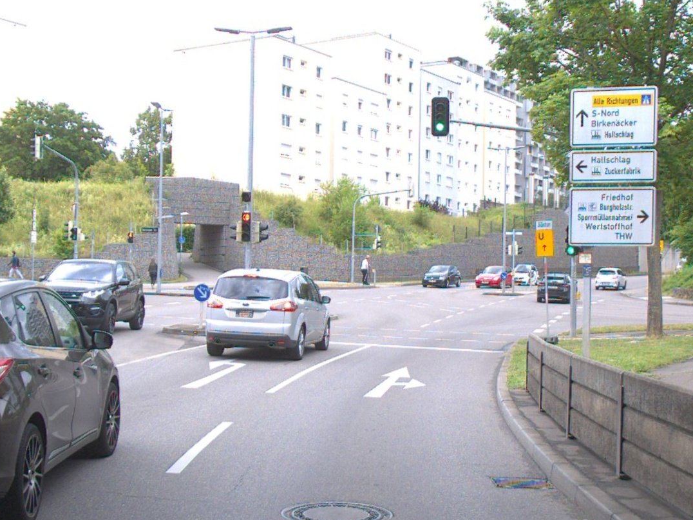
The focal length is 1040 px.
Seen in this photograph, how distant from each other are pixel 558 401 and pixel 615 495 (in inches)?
155

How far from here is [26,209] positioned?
67.3 metres

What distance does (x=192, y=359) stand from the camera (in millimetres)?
18990

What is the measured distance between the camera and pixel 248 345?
1966cm

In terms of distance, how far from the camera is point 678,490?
684 cm

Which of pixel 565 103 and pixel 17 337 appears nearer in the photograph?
pixel 17 337

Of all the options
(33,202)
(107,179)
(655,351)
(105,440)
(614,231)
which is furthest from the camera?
(107,179)

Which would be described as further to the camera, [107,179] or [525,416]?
[107,179]

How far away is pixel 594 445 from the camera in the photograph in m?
9.23

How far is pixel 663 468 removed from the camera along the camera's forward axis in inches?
280

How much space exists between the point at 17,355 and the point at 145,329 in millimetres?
20506

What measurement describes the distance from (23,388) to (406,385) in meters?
10.3

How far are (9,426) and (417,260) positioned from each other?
7345cm

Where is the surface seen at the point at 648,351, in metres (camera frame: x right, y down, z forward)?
(5.97, 1.72, 20.49)

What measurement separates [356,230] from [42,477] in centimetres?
6734

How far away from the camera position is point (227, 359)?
63.2 feet

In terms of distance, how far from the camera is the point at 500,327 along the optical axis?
34.1m

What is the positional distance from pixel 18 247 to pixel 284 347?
153 feet

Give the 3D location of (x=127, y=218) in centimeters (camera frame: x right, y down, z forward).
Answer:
(-1421, -259, 6779)

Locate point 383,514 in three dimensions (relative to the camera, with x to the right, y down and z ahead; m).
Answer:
(0.26, 1.68, 7.16)

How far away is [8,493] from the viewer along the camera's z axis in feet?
19.7

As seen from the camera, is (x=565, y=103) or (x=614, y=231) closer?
(x=614, y=231)

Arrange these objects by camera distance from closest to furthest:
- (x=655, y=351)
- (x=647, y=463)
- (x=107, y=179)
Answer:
(x=647, y=463) → (x=655, y=351) → (x=107, y=179)
